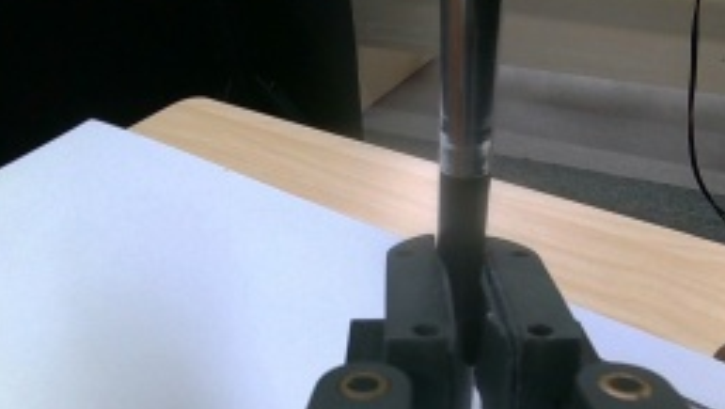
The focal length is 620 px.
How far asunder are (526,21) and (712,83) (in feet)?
1.40

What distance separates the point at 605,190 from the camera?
151.1cm

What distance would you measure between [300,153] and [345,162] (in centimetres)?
4.4

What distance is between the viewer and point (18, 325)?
1.145ft

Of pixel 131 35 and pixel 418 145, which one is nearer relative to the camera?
pixel 131 35

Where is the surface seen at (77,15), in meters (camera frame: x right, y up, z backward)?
(-0.442, 0.293, -1.009)

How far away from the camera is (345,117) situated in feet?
4.83

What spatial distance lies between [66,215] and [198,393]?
214mm

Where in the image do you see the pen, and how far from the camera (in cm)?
(464, 125), 8.3 cm

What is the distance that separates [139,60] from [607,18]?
93.5cm

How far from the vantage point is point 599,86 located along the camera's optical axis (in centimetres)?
154.9

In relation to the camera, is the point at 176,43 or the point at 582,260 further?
the point at 176,43

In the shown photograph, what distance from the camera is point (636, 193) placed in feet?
4.85

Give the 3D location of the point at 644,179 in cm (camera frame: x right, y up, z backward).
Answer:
(71.5, 6.4, -151.2)

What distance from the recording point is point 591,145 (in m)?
1.59

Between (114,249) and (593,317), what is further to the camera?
(114,249)

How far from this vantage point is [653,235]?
0.35 meters

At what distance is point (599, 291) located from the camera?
1.051ft
